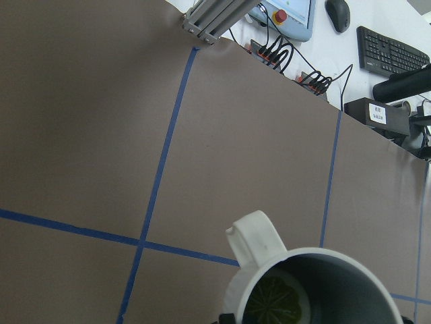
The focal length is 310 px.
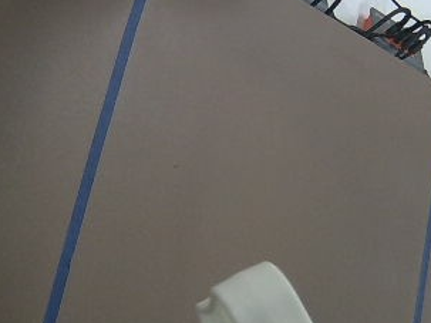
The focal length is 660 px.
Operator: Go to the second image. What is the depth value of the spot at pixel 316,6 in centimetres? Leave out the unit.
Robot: 77.5
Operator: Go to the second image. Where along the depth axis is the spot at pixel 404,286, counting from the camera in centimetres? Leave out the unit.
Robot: 70.6
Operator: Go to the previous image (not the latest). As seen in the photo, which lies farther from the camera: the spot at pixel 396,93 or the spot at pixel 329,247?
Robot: spot at pixel 396,93
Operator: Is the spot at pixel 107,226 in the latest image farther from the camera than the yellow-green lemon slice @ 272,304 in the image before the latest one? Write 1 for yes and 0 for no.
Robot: 1
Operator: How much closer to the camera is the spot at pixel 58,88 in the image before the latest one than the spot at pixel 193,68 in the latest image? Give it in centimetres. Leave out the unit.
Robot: 14.8
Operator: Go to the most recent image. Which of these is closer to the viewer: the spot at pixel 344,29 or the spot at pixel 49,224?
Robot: spot at pixel 49,224
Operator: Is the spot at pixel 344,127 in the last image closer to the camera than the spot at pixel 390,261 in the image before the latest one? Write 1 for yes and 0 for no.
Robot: 1
